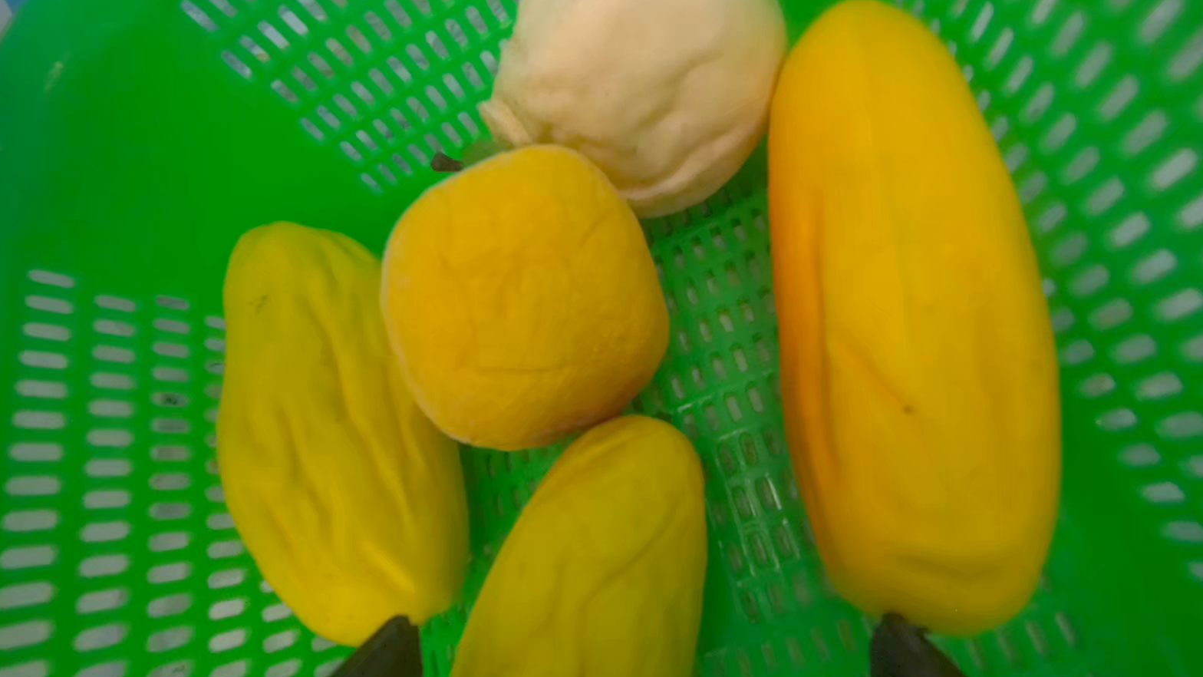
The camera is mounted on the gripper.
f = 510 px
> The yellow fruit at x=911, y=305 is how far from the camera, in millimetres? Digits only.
95
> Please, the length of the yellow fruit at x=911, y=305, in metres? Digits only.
0.119
